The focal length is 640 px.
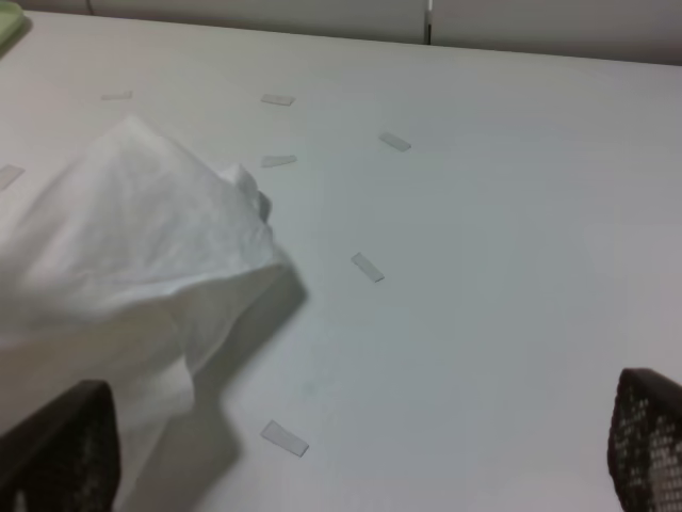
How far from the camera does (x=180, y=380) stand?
398 mm

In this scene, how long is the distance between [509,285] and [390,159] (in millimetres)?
166

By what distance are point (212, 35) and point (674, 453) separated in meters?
0.708

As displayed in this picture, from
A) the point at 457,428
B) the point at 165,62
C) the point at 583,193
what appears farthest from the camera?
the point at 165,62

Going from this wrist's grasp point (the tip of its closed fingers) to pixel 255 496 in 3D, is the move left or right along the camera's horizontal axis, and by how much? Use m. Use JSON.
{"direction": "left", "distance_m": 0.052}

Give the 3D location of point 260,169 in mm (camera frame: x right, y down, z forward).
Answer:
(-68, -80, 563)

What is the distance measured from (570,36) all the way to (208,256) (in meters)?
0.442

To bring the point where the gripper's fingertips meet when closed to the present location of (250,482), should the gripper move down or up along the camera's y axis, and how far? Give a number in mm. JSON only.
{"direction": "down", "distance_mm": 97}

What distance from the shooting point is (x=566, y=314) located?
0.440 metres

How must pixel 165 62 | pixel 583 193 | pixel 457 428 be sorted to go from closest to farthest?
pixel 457 428 → pixel 583 193 → pixel 165 62

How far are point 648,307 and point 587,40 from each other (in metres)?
0.330

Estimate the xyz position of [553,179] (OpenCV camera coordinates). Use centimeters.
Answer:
(17.7, -6.6, 53.2)

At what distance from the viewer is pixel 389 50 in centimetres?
68.1

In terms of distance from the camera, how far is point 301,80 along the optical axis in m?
0.653

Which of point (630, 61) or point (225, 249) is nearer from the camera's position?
point (225, 249)

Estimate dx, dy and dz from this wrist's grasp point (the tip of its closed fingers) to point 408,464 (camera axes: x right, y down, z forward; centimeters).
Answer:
(3.6, 8.8, 25.4)

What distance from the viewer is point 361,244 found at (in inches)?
19.45

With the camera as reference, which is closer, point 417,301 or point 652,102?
point 417,301

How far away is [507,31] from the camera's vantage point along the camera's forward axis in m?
0.662

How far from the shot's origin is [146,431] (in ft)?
1.278

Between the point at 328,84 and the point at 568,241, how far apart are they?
292 millimetres

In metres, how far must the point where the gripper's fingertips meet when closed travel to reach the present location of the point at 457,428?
0.285

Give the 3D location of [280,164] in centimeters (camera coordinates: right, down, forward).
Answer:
(-5.1, -8.4, 56.5)

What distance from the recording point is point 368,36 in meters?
0.702

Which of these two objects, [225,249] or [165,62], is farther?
[165,62]

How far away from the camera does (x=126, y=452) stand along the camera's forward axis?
0.381 m

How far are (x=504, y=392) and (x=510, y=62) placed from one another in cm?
38.3
